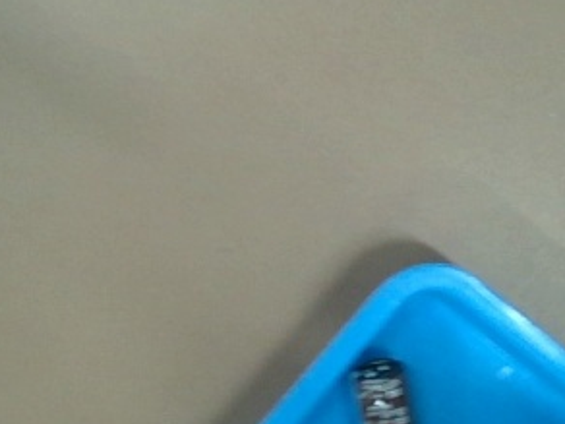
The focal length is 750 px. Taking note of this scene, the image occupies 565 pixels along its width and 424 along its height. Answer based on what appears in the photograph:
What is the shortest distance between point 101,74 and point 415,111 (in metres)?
0.173

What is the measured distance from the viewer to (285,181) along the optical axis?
1.366 feet

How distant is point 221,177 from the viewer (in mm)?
416

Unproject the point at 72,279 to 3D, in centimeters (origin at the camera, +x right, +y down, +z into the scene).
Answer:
(-12.0, 3.8, 42.6)

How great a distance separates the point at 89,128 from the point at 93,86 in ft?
0.077

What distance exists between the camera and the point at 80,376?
43.6 cm

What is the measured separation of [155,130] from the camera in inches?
16.20

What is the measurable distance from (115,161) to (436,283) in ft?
0.610

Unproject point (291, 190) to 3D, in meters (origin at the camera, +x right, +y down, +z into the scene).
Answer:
(0.005, -0.012, 0.417)

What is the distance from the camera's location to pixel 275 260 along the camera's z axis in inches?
16.69

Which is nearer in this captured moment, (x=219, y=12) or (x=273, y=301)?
(x=219, y=12)

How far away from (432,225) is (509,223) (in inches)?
1.69

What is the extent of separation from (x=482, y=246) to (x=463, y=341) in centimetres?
5.5

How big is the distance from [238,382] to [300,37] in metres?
0.198

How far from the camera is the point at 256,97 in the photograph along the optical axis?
0.408 metres

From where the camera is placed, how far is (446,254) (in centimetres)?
42.3

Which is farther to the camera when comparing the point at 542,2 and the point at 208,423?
the point at 208,423

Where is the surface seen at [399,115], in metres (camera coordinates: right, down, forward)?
(0.064, -0.053, 0.410)

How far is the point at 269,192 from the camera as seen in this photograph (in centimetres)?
41.7

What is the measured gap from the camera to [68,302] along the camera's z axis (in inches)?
16.86
